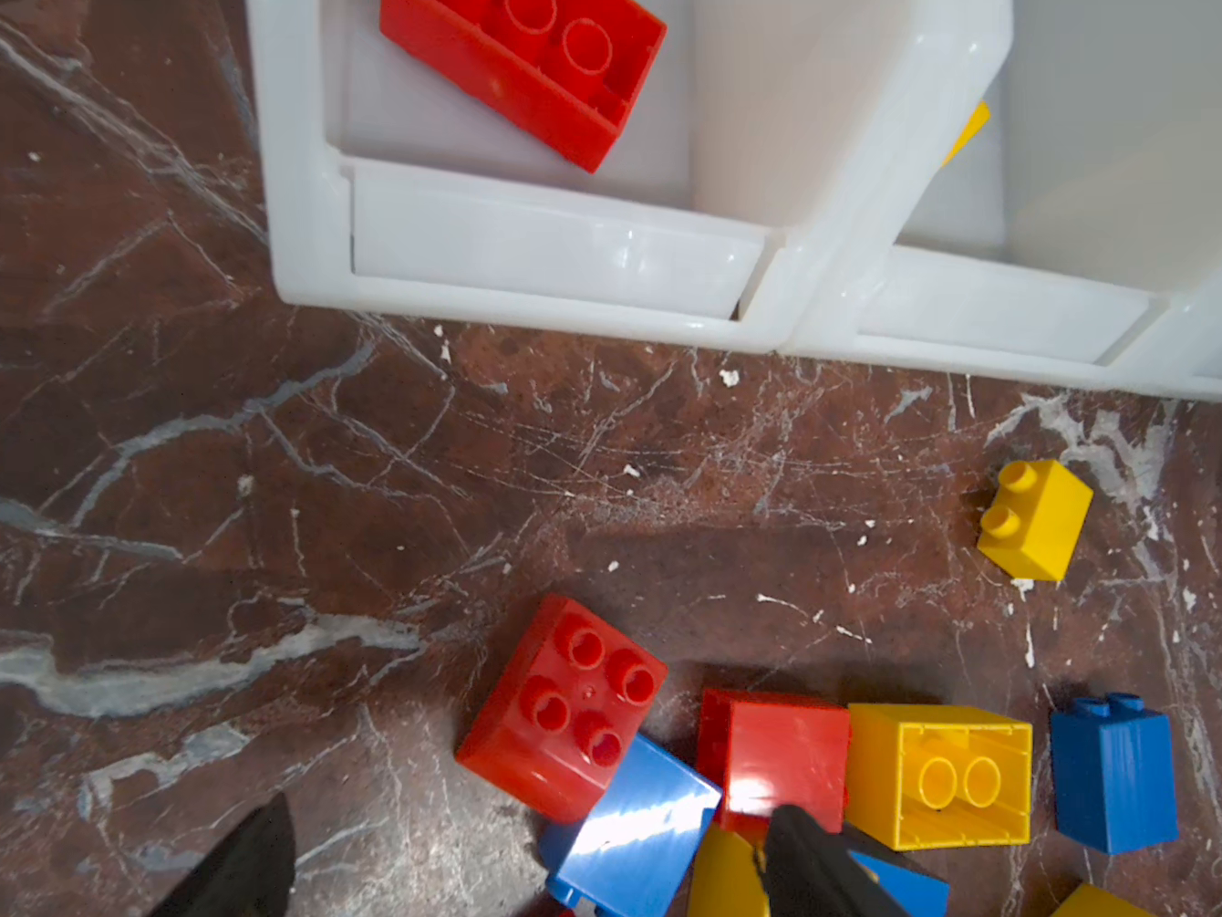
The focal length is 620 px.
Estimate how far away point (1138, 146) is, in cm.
17.7
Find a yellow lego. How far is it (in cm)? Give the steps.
Position in the image: (940, 787)
Edge pixels: (847, 777), (1030, 780)
Size in the image = sqrt((1030 - 847)**2 + (780 - 777)**2) = 183 px
Real size ~ 5.4 cm
Depth = focal length * real size / size in the image = 620 * 5.4 / 183 = 18.3 cm
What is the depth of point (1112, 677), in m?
0.222
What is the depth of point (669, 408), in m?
0.181
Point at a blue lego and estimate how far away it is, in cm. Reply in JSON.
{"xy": [617, 860], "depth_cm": 15.7}
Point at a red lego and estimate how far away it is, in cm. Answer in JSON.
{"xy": [508, 16], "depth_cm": 14.8}
